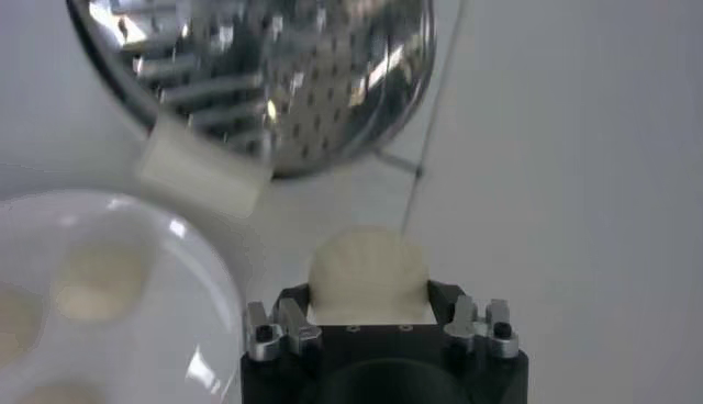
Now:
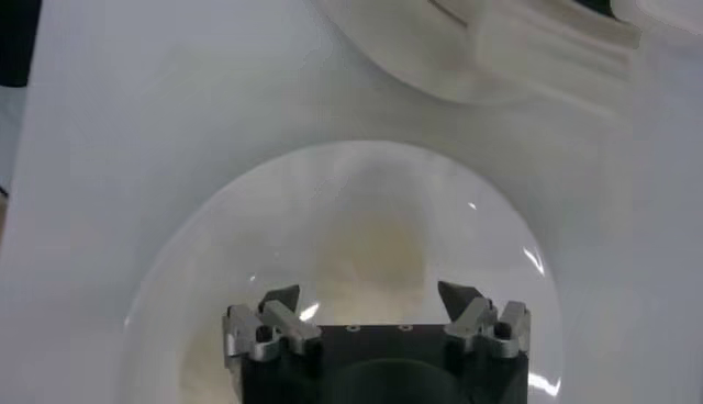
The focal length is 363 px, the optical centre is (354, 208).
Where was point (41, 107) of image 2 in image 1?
out of view
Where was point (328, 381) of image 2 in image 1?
on the gripper
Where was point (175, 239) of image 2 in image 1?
out of view
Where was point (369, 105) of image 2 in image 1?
[135, 170]
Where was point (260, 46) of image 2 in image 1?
[56, 115]
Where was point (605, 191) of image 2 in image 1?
[306, 257]
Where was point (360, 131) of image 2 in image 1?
[123, 186]
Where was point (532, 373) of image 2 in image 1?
[212, 370]
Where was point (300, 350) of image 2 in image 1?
on the gripper
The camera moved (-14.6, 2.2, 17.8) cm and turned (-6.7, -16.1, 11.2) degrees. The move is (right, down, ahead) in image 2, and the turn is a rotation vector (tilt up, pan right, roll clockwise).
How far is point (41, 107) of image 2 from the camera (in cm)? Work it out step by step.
Match in image 1: out of view, so can't triangulate
Depth ≈ 21.8 cm
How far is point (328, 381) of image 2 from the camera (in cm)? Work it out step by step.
Match in image 1: it moves with the camera, so can't triangulate
Depth ≈ 13.2 cm
